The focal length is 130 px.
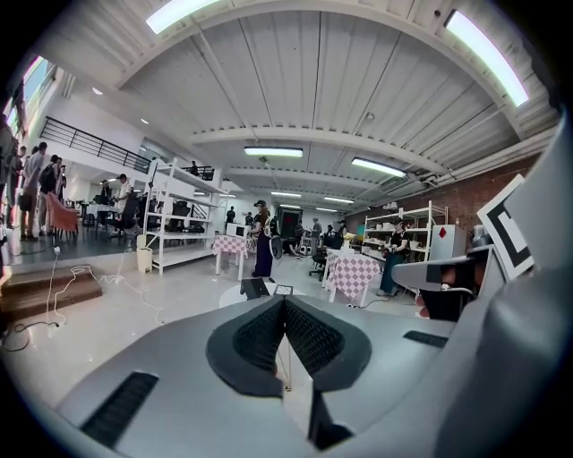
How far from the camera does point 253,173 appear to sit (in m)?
4.191

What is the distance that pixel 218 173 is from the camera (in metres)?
3.829

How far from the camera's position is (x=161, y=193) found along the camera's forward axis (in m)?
1.842

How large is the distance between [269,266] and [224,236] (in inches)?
40.97

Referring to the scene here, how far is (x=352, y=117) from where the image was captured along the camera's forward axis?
5.222ft

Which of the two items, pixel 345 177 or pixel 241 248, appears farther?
pixel 345 177

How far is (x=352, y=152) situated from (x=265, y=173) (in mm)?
2640

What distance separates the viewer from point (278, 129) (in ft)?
6.868

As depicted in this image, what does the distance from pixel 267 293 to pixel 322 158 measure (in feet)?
11.178

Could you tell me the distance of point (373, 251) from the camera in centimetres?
401.1

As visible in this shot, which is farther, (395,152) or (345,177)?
(345,177)

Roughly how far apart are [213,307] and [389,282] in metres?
3.123

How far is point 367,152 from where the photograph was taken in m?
2.352

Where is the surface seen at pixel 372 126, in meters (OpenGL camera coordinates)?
(1.473, 1.728, -1.643)

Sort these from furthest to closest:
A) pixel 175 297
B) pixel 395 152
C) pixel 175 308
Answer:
pixel 395 152
pixel 175 297
pixel 175 308

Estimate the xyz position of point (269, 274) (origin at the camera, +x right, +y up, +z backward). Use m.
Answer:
(-0.274, -0.882, -2.687)

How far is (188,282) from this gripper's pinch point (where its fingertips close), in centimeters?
241.4

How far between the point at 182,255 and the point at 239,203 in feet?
11.437

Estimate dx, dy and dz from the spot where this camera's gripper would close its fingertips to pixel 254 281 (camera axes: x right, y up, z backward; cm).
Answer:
(-15.4, -21.2, -57.3)

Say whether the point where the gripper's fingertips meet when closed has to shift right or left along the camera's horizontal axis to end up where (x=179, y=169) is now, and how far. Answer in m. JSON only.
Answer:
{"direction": "left", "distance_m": 1.827}

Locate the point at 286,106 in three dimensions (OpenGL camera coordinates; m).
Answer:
(0.069, 1.908, -1.609)

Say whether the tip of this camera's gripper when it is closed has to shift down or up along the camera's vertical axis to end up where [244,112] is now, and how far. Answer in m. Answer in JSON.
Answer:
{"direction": "up", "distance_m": 2.060}

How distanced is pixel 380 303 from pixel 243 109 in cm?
401.8

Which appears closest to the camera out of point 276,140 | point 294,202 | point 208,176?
point 276,140

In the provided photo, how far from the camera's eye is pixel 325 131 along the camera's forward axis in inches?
78.49

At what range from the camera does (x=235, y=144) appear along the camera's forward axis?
2808 millimetres

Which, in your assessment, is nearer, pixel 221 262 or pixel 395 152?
pixel 395 152
